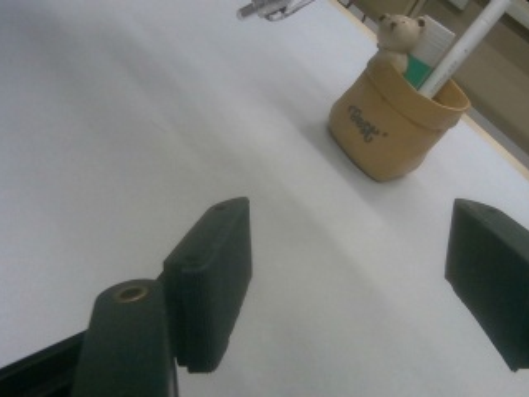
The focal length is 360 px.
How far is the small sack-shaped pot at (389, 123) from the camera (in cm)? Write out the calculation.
Actual size ≈ 7.3 cm
Edges: (356, 81), (431, 147)
Size in the image = √((431 − 356)² + (147 − 81)²) = 100 px
Distance = focal length × actual size ÷ size in the image = 360 × 7.3 ÷ 100 = 26.3 cm
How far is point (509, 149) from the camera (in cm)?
164.0
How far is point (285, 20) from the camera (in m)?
0.416
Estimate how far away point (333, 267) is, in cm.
20.8
